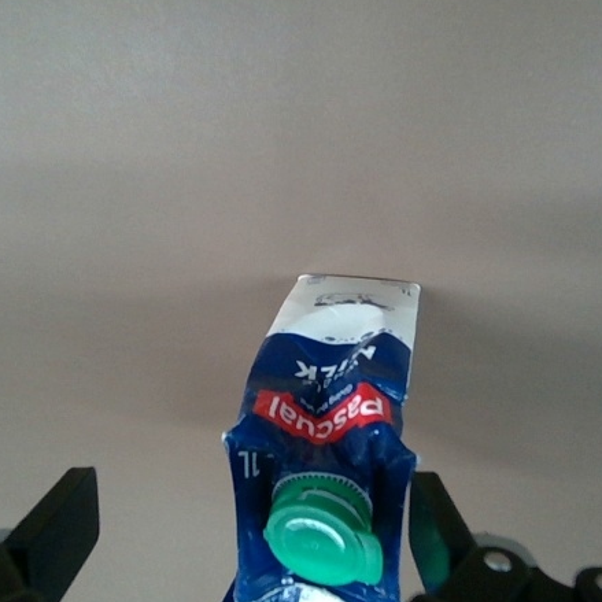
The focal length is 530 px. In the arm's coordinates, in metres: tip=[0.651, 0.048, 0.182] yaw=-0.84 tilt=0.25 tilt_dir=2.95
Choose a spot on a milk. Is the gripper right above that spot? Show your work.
Milk: pixel (325, 434)
Spot straight below the gripper: (259, 484)
Offset right in the image: about 0.018 m
Offset up in the image: about 0.009 m
Image right, in the arm's axes = (cos(yaw), sin(yaw)) = (cos(-0.84), sin(-0.84)) = (0.667, -0.745)
Image up, in the arm's axes = (-sin(yaw), cos(yaw)) = (0.745, 0.667)
Move = offset right * image right + offset up * image up = 0.018 * (0.667, -0.745) + 0.009 * (0.745, 0.667) = (0.019, -0.007) m
New position = tip + move = (0.651, 0.048) + (0.019, -0.007) = (0.670, 0.041) m
Distance to move = sqrt(0.019^2 + (-0.007)^2) = 0.02025 m
Lined up (within 0.02 m)? 0.02025 >= 0.02, so no
